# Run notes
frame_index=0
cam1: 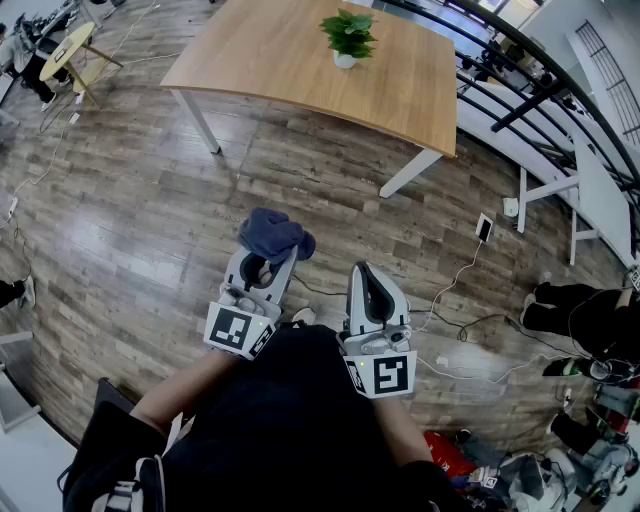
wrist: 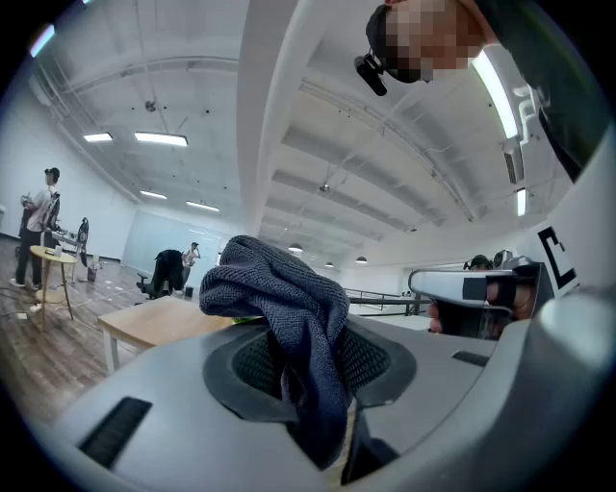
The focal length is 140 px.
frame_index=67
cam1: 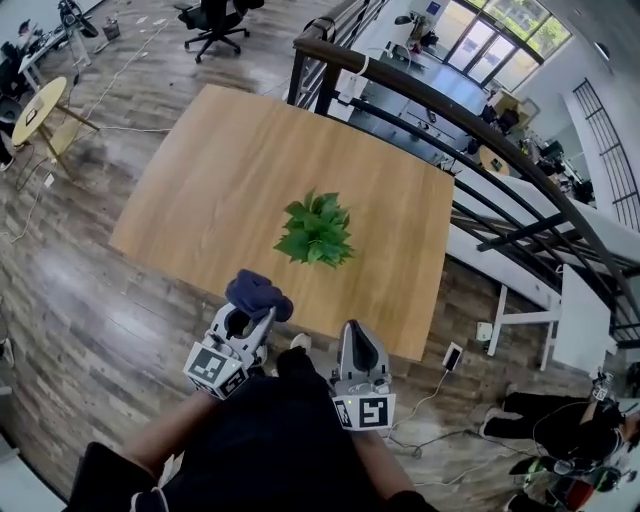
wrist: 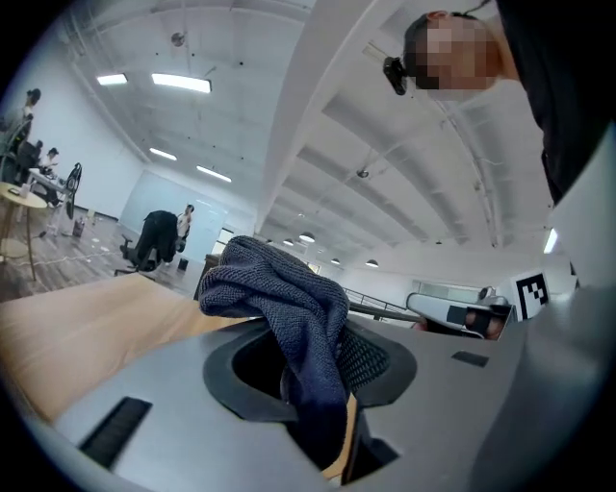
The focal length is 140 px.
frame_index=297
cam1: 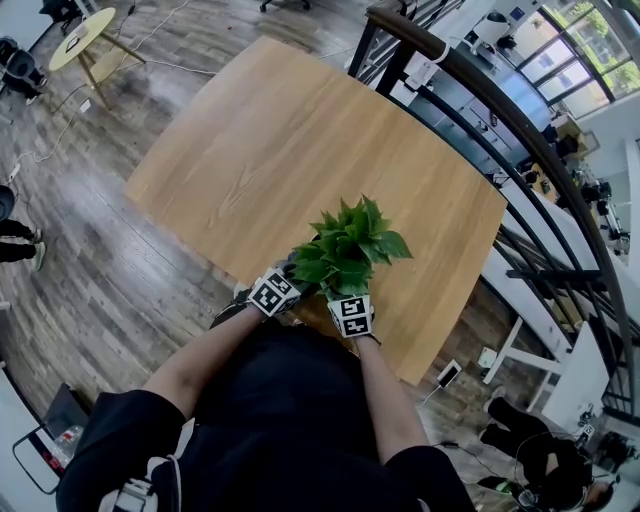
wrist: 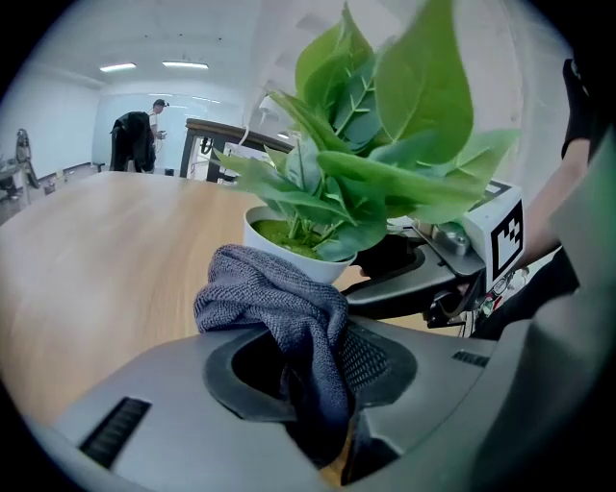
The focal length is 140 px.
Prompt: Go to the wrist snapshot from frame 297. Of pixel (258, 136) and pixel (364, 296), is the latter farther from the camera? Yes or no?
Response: no

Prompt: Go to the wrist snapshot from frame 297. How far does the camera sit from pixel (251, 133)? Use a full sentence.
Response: Looking through the camera, pixel (251, 133) is about 1.9 feet away.

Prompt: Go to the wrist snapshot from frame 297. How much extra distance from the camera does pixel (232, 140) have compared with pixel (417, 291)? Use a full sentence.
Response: Taking pixel (417, 291) as the reference, pixel (232, 140) is farther away by 1.5 feet.

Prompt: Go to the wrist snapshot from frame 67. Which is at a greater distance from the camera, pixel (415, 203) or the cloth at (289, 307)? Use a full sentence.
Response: Of pixel (415, 203) and the cloth at (289, 307), the more remote from the camera is pixel (415, 203).

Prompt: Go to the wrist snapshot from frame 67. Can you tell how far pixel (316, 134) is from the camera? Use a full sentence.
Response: The depth of pixel (316, 134) is 8.0 feet.

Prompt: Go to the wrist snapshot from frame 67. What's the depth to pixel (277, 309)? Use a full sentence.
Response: The range from the camera to pixel (277, 309) is 0.3 feet.

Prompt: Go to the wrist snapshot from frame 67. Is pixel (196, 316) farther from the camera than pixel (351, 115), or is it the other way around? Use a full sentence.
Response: Between pixel (196, 316) and pixel (351, 115), the object deeper in the scene is pixel (351, 115).

